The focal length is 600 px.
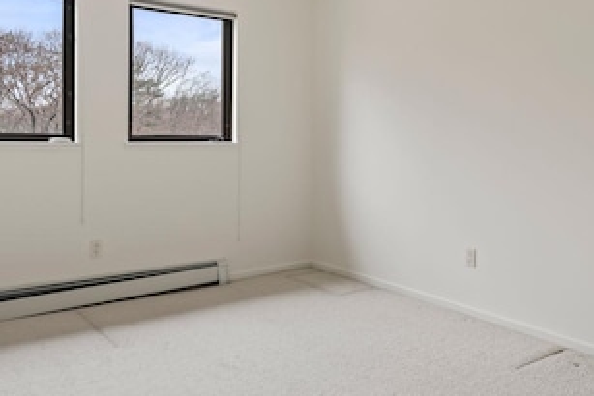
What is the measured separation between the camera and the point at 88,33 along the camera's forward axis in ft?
11.8

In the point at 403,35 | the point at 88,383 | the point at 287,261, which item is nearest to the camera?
the point at 88,383

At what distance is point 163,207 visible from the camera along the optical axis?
4067 mm

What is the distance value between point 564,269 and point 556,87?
37.4 inches

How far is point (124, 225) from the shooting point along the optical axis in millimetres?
3910

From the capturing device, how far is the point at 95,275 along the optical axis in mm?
3817

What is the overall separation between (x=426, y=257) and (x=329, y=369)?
4.46 feet

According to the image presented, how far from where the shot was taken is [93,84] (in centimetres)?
366

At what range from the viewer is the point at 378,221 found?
429 centimetres

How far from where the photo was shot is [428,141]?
3865 millimetres

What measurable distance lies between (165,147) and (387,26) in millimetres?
1747

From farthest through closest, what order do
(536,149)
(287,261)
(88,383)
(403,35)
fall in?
(287,261) > (403,35) > (536,149) > (88,383)

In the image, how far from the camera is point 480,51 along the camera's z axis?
3507mm

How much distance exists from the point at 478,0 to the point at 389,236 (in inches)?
65.4

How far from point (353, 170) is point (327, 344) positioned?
1.62 m

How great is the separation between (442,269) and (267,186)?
1.44 meters

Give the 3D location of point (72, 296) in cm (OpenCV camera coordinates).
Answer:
(-135, 58, 365)

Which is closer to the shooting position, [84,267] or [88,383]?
[88,383]

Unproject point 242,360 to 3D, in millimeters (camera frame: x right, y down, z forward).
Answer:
(-261, 757, 2947)

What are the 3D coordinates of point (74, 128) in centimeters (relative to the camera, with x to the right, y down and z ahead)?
(-139, -44, 366)

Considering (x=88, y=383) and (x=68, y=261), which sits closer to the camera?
(x=88, y=383)

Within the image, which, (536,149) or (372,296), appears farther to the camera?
(372,296)

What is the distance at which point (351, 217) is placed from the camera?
14.8 ft
